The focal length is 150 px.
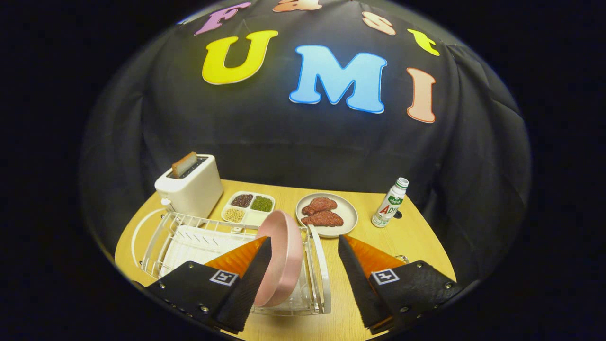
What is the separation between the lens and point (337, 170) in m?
0.633

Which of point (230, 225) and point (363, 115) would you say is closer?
point (230, 225)

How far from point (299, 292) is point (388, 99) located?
746 millimetres

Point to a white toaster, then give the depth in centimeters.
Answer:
(191,187), 33.3 centimeters

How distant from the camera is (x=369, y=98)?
1.562 ft

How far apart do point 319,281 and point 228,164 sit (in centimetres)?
59.6

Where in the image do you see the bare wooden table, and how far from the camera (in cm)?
[416, 237], 41.2 cm

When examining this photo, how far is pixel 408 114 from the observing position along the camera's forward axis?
49.6 centimetres

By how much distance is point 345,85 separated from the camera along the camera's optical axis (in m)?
0.456

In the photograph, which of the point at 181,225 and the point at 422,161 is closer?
the point at 181,225

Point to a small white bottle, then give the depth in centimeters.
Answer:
(389,203), 40.8 centimeters

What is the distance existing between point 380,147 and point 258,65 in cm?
61.2

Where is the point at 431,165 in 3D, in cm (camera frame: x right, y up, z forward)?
(65.1, 6.8, 61.9)

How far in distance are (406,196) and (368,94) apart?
1.890 feet

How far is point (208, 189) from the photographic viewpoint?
1.383 feet

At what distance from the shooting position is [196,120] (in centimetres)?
49.3

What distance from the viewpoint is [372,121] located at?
20.54 inches

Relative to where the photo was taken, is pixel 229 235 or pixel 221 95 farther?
pixel 221 95

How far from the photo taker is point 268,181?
656 mm

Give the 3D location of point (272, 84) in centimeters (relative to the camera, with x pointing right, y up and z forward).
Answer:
(-12.5, 38.1, 45.6)

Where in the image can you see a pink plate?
(284, 255)

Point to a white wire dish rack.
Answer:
(189, 237)
